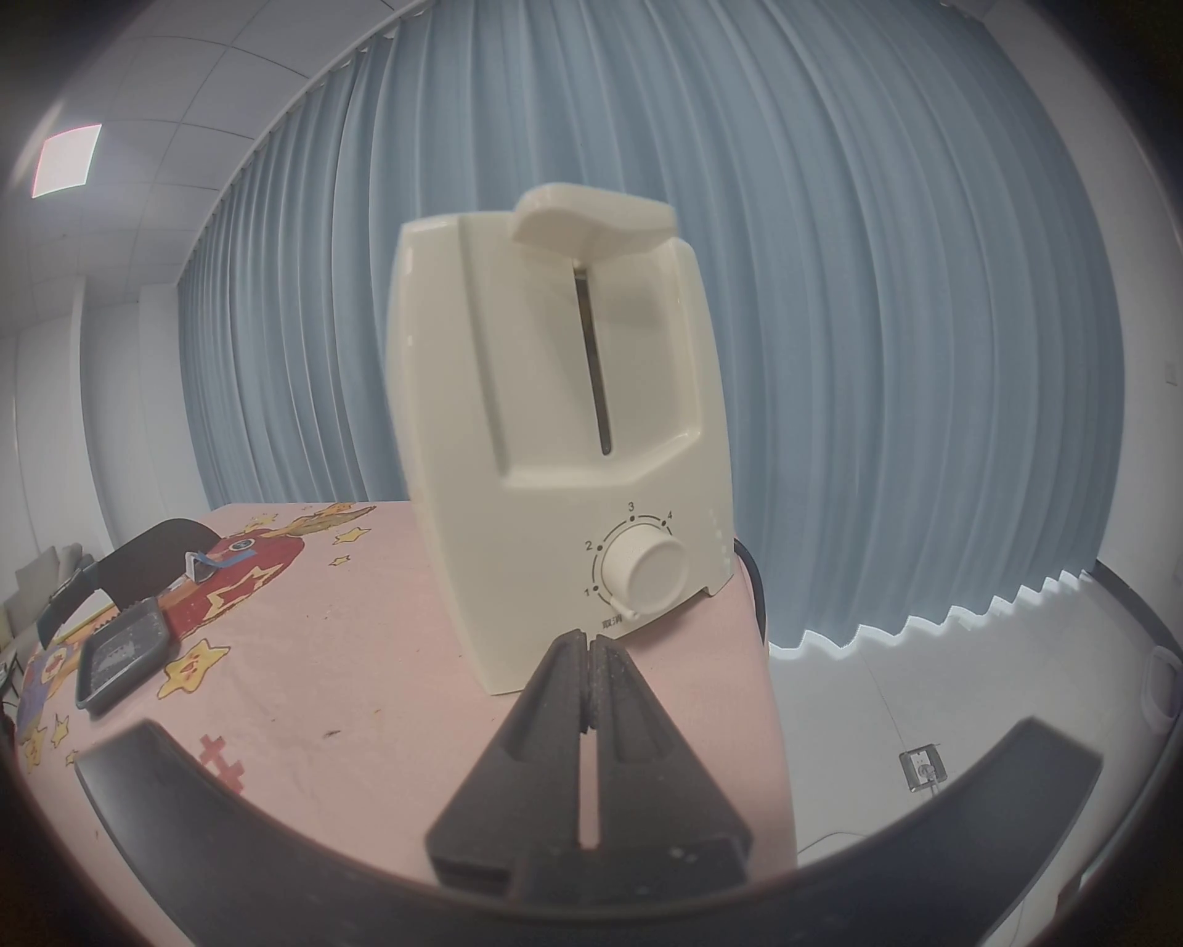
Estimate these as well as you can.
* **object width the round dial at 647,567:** 3.0 cm.
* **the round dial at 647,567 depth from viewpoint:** 9.8 cm.
